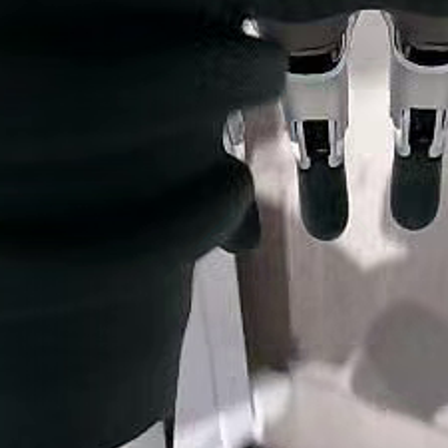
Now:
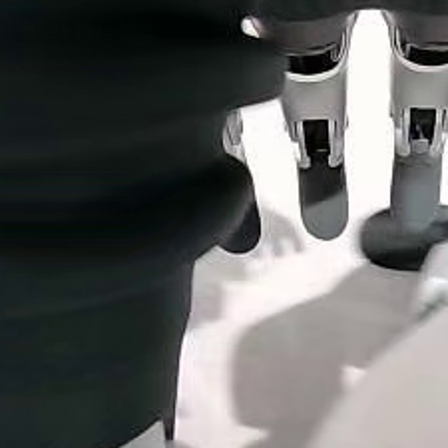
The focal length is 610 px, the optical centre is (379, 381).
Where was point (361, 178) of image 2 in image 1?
out of view
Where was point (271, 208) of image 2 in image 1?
out of view
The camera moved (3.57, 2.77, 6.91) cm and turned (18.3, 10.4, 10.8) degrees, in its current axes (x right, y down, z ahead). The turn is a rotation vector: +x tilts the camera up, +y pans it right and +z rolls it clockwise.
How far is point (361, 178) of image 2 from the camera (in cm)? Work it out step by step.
In image 1: out of view, so can't triangulate
Estimated depth ~ 70.5 cm
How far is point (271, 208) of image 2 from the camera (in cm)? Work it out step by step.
In image 1: out of view, so can't triangulate
Estimated depth ~ 74.3 cm
